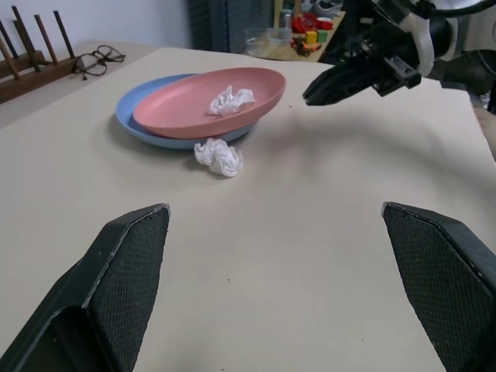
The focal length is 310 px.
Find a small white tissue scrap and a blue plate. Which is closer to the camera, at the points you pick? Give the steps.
Small white tissue scrap: pixel (222, 159), depth ≈ 31.3 cm
Blue plate: pixel (126, 105), depth ≈ 40.3 cm
Depths: 31.3 < 40.3
Closer to the camera: small white tissue scrap
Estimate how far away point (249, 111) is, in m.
0.33
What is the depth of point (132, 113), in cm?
39.8
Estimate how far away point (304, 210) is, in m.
0.28
